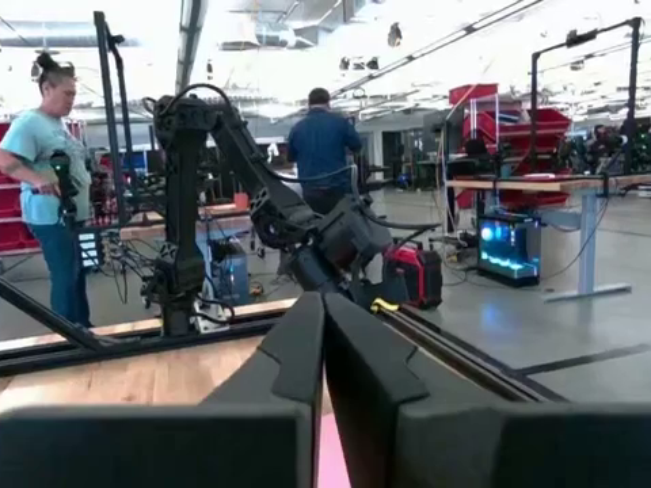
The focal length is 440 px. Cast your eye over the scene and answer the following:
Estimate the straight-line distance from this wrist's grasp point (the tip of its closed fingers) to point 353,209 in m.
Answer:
0.429

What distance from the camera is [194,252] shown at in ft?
2.343

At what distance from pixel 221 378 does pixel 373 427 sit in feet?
2.026

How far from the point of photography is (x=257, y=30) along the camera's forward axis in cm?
490.3

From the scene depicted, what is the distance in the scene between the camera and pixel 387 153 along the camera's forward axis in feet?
17.051

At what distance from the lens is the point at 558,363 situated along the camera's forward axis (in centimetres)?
247.5

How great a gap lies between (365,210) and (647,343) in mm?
2827

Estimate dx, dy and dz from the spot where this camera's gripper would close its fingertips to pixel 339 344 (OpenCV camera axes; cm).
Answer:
(0.3, 0.1, -2.4)

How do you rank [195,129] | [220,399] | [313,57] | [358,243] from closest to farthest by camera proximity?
[220,399]
[358,243]
[195,129]
[313,57]

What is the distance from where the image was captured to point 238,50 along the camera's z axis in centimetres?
495.9

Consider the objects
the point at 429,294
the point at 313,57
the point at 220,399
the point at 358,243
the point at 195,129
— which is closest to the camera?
the point at 220,399

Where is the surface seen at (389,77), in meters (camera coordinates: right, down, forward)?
(0.749, -1.960, 5.276)

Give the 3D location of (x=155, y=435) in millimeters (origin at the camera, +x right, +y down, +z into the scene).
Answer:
(-14, 16, 34)

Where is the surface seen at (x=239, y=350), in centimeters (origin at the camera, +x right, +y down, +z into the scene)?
(-14.7, 18.0, 73.7)

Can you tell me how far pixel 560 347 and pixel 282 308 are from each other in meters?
2.320

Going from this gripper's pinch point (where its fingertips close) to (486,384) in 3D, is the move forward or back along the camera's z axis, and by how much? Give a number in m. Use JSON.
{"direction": "forward", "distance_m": 0.480}

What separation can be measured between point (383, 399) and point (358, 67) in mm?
5570

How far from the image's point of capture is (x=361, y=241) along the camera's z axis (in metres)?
0.518

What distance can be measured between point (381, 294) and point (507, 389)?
0.187 meters

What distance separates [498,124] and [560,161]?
0.578 meters

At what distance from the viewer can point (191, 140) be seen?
655 millimetres

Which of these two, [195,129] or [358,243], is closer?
[358,243]

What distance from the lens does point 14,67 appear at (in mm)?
4323

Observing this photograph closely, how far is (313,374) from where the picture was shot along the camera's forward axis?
0.067m

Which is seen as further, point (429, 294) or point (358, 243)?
point (429, 294)

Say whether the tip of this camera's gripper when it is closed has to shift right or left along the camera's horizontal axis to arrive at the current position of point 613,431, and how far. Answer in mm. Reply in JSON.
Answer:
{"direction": "right", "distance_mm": 23}
